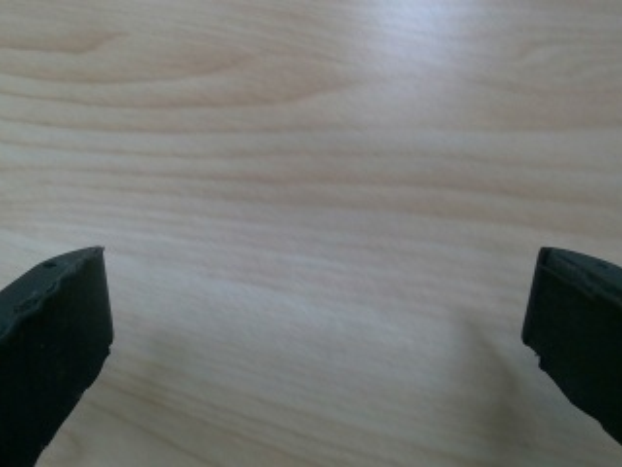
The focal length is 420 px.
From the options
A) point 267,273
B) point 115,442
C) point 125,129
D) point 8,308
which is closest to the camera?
point 8,308

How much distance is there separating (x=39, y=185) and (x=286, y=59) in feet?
0.303

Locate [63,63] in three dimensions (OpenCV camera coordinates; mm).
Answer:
(-90, -62, 147)

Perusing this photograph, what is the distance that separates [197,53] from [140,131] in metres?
0.039

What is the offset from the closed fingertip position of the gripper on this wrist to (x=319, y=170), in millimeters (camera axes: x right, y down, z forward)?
(2, -26, 17)

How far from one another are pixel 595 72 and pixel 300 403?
14.7cm

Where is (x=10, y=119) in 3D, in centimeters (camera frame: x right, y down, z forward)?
(-10.1, -3.8, 13.5)

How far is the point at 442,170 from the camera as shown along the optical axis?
13.1cm

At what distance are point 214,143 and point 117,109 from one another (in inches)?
1.47

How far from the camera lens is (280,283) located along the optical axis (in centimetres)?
11.3

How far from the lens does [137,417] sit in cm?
9.6

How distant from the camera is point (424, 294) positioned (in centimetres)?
11.4

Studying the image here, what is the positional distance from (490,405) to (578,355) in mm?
32

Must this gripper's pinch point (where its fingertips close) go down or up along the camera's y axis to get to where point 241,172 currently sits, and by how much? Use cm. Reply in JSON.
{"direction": "up", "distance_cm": 2.5}

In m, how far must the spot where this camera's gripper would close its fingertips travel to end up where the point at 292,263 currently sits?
0.007

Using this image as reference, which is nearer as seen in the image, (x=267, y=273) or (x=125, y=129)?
(x=267, y=273)

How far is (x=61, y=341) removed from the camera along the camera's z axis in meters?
0.067

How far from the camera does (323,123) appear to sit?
0.451 ft

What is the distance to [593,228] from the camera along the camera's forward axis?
0.124 metres

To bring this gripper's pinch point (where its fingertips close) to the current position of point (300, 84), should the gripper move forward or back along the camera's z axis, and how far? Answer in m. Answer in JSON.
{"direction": "forward", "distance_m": 0.032}

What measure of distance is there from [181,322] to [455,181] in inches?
3.47

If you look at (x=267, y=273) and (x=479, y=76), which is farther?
(x=479, y=76)

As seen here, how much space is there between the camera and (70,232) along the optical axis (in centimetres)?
11.8

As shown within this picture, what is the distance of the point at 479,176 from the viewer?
13.0 cm

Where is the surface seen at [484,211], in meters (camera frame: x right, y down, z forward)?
(0.050, -0.006, 0.125)

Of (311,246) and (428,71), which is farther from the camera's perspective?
(428,71)

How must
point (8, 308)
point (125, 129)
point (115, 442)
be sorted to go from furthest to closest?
point (125, 129), point (115, 442), point (8, 308)
